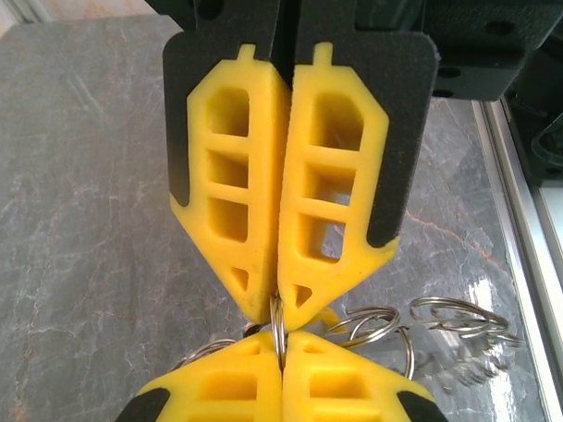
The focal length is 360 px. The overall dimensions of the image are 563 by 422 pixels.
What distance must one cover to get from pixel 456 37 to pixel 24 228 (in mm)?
412

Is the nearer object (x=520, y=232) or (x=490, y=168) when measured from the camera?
(x=520, y=232)

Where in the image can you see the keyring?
(277, 330)

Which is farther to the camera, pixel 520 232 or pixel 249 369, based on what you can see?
pixel 520 232

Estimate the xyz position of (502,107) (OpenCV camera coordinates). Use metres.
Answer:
(0.222, -0.104, 0.366)

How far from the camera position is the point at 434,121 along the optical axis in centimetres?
36.9

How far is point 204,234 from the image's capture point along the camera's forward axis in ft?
0.296

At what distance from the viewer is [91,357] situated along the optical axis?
0.915 feet

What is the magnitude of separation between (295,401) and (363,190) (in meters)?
0.041

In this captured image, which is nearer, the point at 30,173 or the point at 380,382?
the point at 380,382

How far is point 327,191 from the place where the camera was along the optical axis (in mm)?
94

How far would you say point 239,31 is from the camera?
0.250 feet

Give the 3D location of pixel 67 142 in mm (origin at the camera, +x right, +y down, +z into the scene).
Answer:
(-256, -82, 429)

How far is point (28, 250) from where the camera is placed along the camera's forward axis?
34.6 cm

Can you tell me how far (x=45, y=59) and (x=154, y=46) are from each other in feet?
0.579

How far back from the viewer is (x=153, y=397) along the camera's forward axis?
61 millimetres

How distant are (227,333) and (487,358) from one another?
0.599ft

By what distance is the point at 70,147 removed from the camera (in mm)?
423
